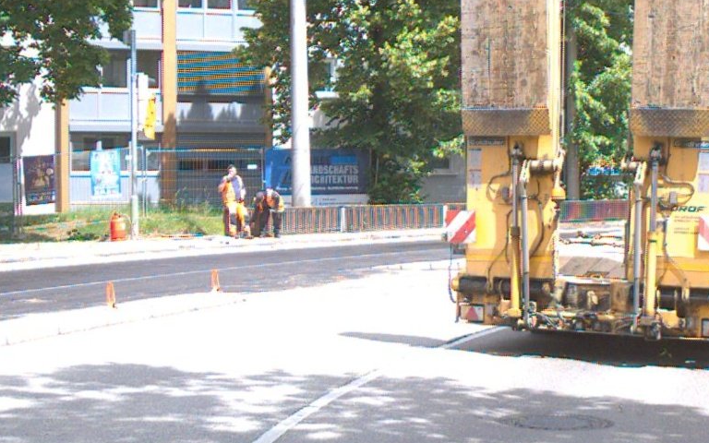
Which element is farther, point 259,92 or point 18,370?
point 259,92

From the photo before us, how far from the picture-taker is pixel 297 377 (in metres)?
11.7

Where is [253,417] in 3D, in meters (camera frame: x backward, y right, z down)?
(-9.73, -0.66, 1.22)

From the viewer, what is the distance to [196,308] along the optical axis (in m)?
17.1

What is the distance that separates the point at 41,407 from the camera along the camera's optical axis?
10.1 metres

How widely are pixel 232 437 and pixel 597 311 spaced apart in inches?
195

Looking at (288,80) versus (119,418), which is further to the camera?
(288,80)

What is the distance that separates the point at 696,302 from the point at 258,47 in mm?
29846

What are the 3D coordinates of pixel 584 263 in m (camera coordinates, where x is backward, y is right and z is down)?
(-13.53, 2.08, 0.36)

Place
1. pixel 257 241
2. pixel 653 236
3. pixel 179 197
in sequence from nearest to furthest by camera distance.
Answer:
pixel 653 236 → pixel 257 241 → pixel 179 197

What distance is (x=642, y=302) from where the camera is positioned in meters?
12.8

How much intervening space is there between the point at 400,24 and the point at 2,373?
30.7 metres

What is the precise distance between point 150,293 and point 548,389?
896cm

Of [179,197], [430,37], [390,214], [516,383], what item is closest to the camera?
[516,383]

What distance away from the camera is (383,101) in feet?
143

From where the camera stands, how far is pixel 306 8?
41.5m

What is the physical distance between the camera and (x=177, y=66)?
49.4 m

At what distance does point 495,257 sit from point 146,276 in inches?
405

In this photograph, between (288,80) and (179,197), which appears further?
(179,197)

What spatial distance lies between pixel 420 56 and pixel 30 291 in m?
22.3

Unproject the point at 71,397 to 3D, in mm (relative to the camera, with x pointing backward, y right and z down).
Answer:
(-10521, -2001, 1186)

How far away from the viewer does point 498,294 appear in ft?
43.7

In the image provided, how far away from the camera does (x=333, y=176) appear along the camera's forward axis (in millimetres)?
42528
